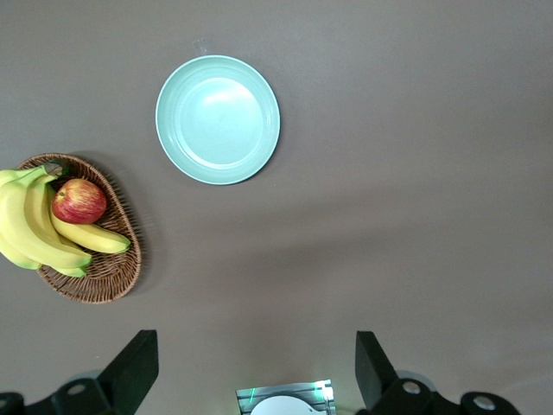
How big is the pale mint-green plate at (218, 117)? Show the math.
Physical size ≈ 19.8 cm
Edges: (217, 55), (217, 184)
Size in the image = 184 − 55 = 129 px
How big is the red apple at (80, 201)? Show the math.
Physical size ≈ 7.2 cm
Edges: (70, 222), (90, 182)
Size in the image = √((90 − 70)² + (222 − 182)²) = 45 px
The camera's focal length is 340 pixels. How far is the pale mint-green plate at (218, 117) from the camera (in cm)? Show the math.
Depth = focal length × physical size / size in the image = 340 × 19.8 / 129 = 52.2 cm
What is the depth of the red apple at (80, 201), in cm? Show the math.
Depth = focal length × physical size / size in the image = 340 × 7.2 / 45 = 54.4 cm
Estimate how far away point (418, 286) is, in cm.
60.0
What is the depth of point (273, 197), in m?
0.574
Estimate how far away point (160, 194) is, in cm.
58.5
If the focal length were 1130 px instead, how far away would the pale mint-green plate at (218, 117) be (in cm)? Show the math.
Depth = focal length × physical size / size in the image = 1130 × 19.8 / 129 = 173.4 cm
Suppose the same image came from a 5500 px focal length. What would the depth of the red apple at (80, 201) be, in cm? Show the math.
Depth = focal length × physical size / size in the image = 5500 × 7.2 / 45 = 880.0 cm
